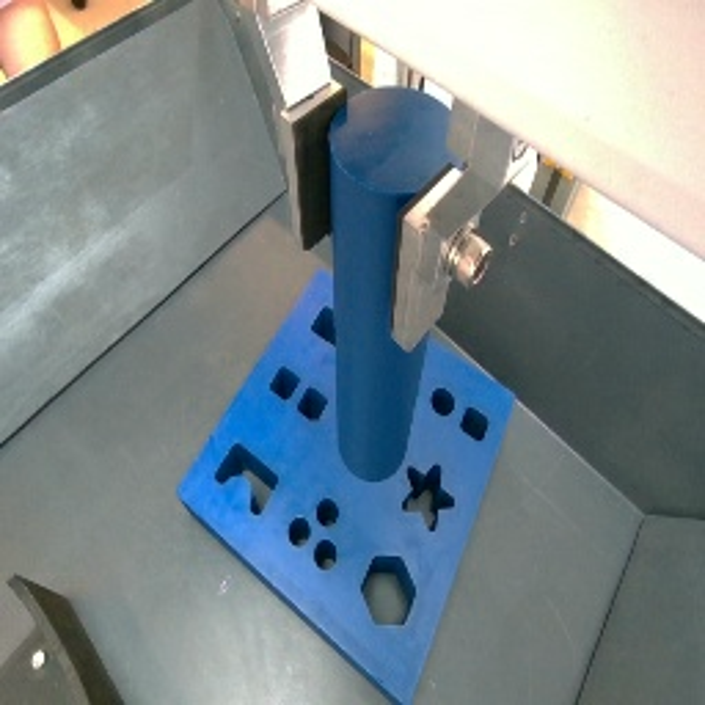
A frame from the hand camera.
Give me the range from the camera to the point at column 395, row 615. In cm, please. Reply in plain English. -> Roughly 37.2 centimeters.
the depth at the point at column 381, row 265 (cm)? Reply in plain English. -> 13.5 centimeters or so.
Going by depth from the camera, is the point at column 53, row 604 the nearer one relative to the point at column 422, row 254? -> No
How much farther into the scene does the point at column 106, row 53 lie than the point at column 643, row 389 (cm)? Reply in plain English. -> That's about 10.8 centimeters.
I'd like the distance from the camera to the point at column 508, row 268. In cm, please. Reply in plain English. -> About 42.3 centimeters from the camera.
